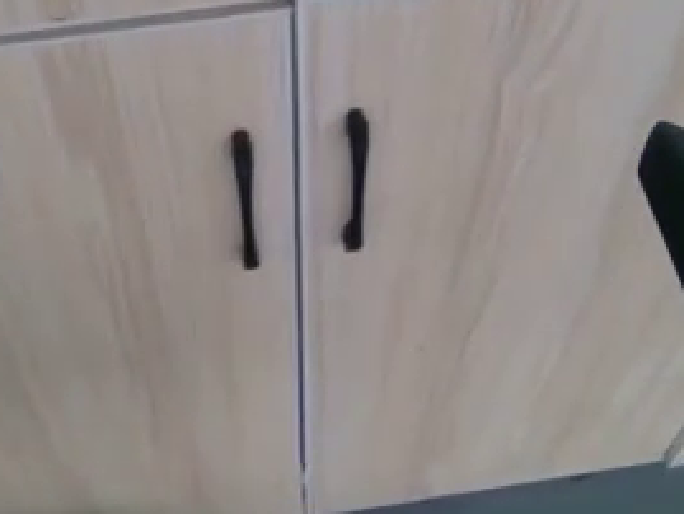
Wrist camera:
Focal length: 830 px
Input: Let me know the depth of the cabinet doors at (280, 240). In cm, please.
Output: about 64.8 centimetres
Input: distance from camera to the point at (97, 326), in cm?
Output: about 69.4 centimetres
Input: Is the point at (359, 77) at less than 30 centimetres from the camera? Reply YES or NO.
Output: NO
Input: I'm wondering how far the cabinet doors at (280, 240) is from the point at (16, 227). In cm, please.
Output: about 19.8 centimetres
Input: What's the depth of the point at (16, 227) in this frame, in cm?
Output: about 56.8 centimetres
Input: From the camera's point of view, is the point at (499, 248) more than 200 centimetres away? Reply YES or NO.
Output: NO
